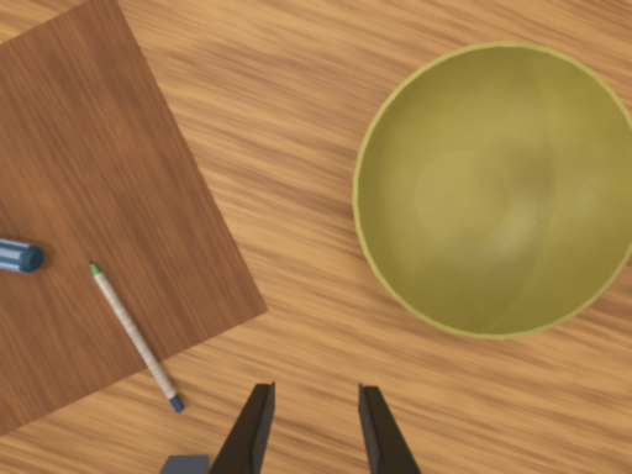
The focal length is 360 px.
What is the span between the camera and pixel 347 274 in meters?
0.28

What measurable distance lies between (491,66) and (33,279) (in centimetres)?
36.3

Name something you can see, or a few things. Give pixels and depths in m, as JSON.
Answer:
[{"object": "pen", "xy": [137, 338], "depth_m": 0.274}, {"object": "bowl", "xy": [496, 190], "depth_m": 0.272}]

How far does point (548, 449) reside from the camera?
29.2 cm

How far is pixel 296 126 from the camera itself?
271 millimetres

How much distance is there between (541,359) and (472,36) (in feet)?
0.85

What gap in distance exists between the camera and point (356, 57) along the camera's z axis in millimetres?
268

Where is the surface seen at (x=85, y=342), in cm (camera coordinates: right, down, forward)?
(-18.1, 8.3, 28.0)

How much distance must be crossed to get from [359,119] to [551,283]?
17.9 centimetres

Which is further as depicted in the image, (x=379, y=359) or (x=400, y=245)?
(x=379, y=359)

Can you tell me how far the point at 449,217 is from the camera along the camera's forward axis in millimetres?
273

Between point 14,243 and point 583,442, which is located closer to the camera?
point 14,243

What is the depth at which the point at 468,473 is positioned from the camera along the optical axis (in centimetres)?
29.3

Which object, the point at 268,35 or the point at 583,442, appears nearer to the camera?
the point at 268,35

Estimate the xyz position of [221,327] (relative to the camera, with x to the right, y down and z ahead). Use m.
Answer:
(-0.074, 0.071, 0.280)

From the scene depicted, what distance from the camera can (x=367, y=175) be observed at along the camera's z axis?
0.24 metres

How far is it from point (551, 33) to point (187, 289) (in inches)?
13.33

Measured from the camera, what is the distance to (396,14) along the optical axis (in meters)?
0.27
